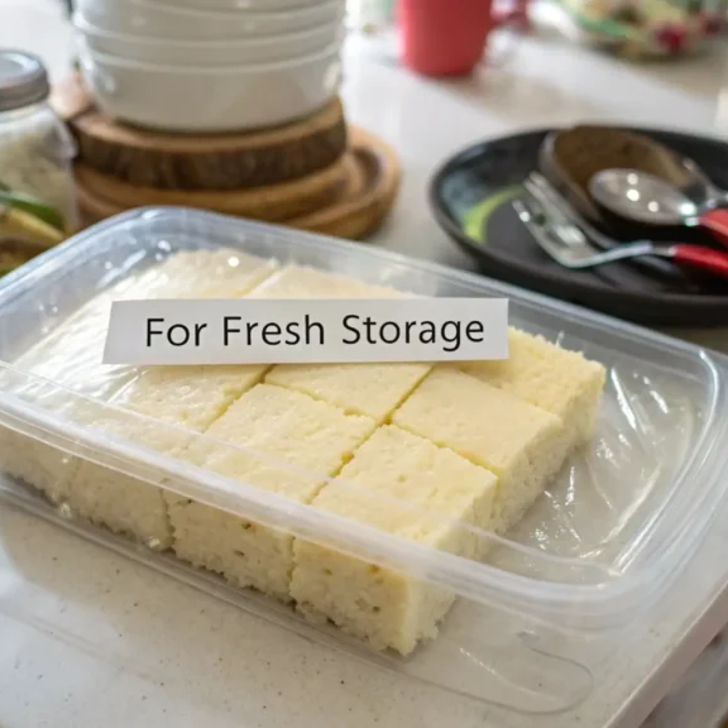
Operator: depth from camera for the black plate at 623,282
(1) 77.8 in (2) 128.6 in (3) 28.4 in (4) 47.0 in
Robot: (3) 28.4 in
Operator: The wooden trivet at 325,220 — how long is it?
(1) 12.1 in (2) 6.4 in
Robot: (2) 6.4 in
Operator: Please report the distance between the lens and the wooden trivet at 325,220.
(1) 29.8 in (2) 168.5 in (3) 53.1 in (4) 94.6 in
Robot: (1) 29.8 in
